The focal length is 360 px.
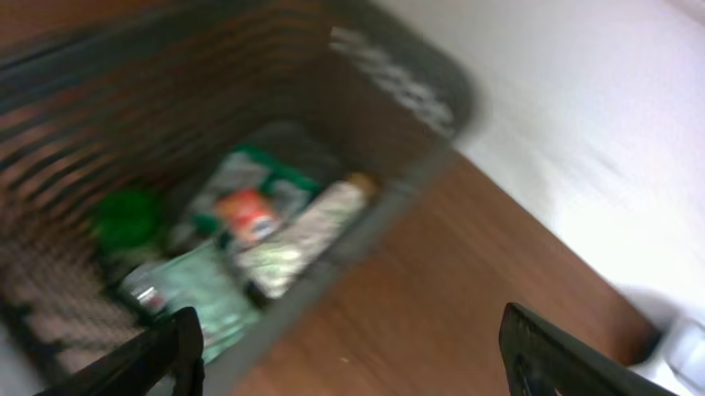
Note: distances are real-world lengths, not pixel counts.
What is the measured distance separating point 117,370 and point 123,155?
417 millimetres

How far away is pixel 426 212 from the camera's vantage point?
2.062 ft

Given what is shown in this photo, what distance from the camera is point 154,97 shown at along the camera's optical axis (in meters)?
0.386

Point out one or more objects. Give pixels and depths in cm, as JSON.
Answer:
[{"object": "basket", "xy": [402, 76], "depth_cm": 41.4}, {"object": "long pack", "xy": [308, 230], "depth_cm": 48.9}]

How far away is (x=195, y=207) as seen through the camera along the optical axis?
1.641ft

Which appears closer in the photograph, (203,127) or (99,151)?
(99,151)

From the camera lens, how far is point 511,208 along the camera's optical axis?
2.219 ft

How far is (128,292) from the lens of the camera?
1.415 ft

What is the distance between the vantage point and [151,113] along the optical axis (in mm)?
397

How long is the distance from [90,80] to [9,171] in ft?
0.378

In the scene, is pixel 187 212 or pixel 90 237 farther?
pixel 187 212

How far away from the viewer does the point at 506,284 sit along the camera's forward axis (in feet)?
1.960

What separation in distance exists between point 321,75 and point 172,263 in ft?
1.034

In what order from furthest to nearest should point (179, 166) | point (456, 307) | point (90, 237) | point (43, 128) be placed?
point (456, 307) > point (179, 166) > point (90, 237) > point (43, 128)

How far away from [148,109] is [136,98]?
2.1 cm

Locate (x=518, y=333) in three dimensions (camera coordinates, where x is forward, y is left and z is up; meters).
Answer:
(0.085, -0.039, -0.032)

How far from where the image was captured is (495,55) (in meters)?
0.576

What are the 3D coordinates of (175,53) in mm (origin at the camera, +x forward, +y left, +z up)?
(368, 185, 151)
